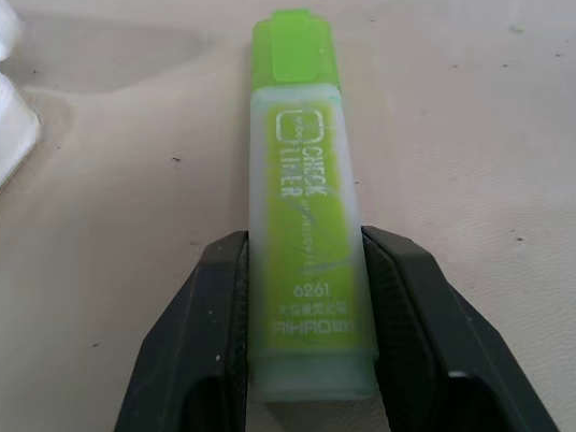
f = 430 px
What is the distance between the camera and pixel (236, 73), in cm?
14.2 centimeters
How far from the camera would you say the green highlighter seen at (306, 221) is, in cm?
8.7 centimeters
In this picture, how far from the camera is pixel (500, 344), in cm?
6.2 centimeters
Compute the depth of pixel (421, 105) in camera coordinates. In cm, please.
13.3 centimeters
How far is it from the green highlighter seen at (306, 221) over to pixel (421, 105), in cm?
6.9 centimeters
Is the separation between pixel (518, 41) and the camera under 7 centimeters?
No
